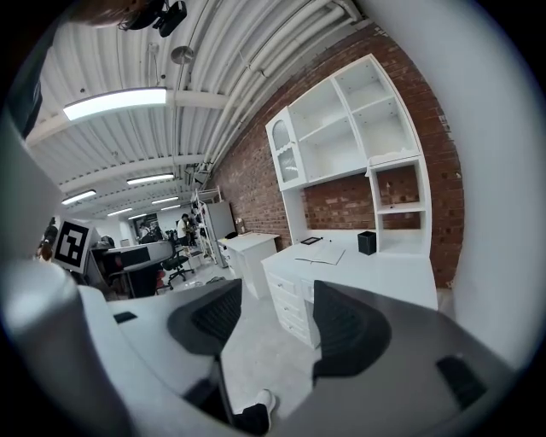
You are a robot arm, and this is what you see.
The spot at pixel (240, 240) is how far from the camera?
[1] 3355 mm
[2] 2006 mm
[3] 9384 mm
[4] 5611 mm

2

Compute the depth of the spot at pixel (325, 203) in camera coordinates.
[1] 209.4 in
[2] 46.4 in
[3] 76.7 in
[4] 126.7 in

2

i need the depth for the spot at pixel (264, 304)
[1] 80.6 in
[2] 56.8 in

2

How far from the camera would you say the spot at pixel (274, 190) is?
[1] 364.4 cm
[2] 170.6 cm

2

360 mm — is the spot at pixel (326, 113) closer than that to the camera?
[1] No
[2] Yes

1

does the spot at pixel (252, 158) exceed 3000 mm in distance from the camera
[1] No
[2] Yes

1

